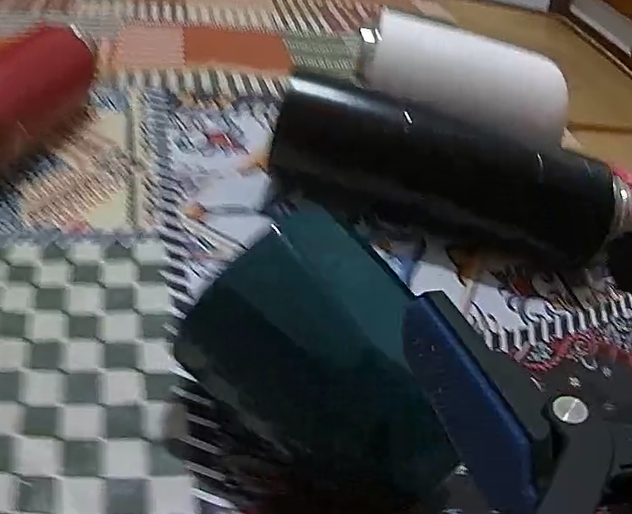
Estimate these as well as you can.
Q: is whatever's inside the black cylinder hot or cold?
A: can't tell from a photo
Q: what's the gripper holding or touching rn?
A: looks like a dark green cylindrical object
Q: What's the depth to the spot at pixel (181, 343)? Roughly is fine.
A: 15 cm
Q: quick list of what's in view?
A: Dark green, black, white and red cylindrical objects on a patterned cloth, plus part of a gripper with a blue pad.
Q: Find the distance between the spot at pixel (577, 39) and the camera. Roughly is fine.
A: 142 cm
